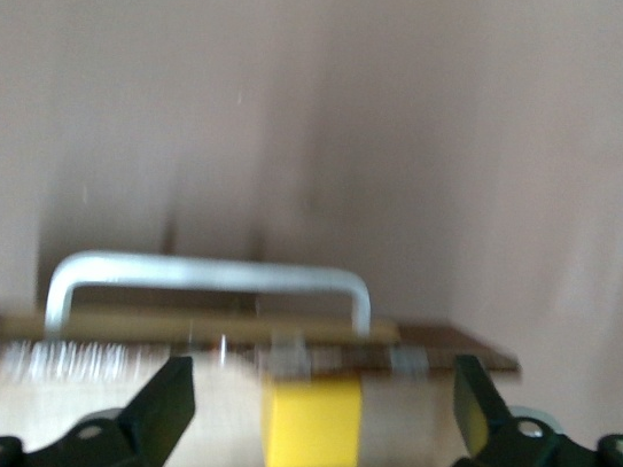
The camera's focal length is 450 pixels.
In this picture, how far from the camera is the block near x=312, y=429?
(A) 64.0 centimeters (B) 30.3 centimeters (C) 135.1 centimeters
B
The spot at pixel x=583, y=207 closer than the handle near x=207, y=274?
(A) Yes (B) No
B
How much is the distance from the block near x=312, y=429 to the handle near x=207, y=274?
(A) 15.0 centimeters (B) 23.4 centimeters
A
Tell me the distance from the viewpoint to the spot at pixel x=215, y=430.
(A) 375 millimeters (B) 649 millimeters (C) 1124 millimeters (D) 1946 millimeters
A
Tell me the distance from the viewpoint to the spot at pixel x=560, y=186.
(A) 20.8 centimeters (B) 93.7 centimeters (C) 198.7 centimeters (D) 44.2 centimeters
D
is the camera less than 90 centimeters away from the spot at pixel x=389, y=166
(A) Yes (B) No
A
